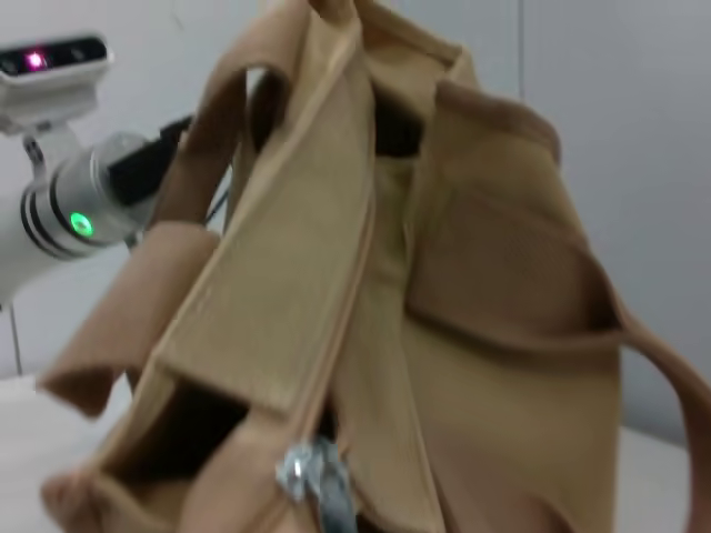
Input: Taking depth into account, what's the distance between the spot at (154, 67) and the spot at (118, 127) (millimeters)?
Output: Straight line: 92 millimeters.
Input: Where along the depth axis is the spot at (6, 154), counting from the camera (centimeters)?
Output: Roughly 78.5 centimeters from the viewpoint.
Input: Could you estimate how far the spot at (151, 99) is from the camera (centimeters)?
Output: Looks like 87.8 centimeters.
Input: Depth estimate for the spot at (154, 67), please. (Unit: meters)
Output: Somewhere near 0.875 meters.
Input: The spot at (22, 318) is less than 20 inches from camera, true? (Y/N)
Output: N
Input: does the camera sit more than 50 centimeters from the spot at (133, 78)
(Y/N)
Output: Y
